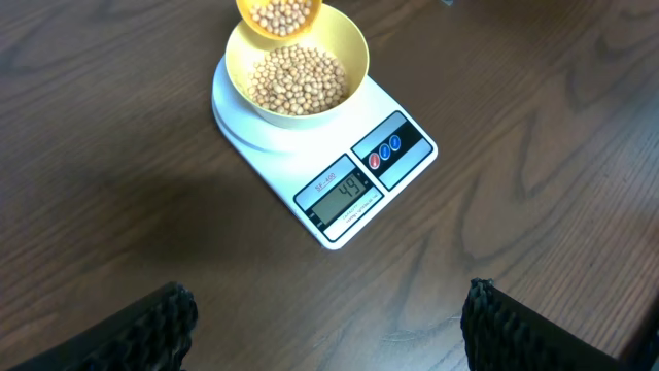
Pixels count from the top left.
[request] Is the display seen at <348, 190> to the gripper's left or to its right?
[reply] Right, that's it.
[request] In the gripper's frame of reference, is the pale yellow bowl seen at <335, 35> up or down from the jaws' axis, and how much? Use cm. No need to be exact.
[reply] The gripper should go 6 centimetres up.
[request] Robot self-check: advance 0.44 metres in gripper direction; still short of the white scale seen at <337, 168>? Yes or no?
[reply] No.
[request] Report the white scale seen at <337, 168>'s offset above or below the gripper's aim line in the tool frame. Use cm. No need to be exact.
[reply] Move 5 centimetres down.
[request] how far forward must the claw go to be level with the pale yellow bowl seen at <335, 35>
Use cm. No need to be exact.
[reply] About 27 centimetres.
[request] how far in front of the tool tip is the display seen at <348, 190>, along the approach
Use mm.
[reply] I'd say 209 millimetres.
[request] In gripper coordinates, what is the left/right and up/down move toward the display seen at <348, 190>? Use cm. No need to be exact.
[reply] Shift 2 centimetres right and 7 centimetres down.
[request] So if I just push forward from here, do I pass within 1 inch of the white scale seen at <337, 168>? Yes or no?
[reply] No.
